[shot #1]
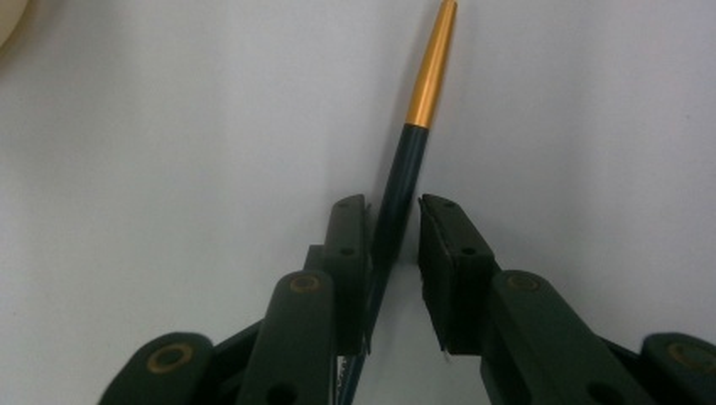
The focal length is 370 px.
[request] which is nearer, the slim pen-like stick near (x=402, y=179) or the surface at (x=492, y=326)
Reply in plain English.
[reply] Out of the slim pen-like stick near (x=402, y=179) and the surface at (x=492, y=326), closest to the camera is the surface at (x=492, y=326).
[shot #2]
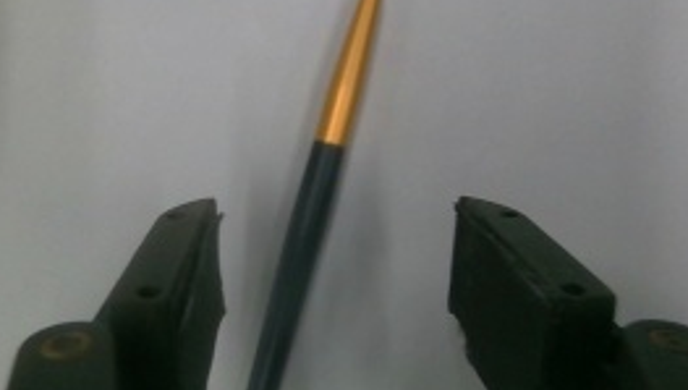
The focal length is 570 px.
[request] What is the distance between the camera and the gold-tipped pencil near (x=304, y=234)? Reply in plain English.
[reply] The camera sees the gold-tipped pencil near (x=304, y=234) at a depth of 12.8 cm.
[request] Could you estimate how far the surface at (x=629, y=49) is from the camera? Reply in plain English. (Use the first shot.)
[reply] The surface at (x=629, y=49) sits 10.8 cm from the camera.
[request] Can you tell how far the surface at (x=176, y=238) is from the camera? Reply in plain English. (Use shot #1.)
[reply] The scene depth at the surface at (x=176, y=238) is 11.4 cm.
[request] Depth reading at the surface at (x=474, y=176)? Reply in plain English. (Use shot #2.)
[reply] In camera coordinates, the surface at (x=474, y=176) has a depth of 13.3 cm.
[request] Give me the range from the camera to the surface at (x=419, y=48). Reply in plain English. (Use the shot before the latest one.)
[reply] Looking through the camera, the surface at (x=419, y=48) is about 10.8 cm away.
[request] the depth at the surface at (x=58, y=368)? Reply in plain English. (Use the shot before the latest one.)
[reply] Measured from the camera, the surface at (x=58, y=368) is 11.8 cm away.
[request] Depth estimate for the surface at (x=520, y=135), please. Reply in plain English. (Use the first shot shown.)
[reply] The range from the camera to the surface at (x=520, y=135) is 11.0 cm.
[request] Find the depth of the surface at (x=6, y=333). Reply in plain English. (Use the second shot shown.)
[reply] The camera is separated from the surface at (x=6, y=333) by 12.7 cm.
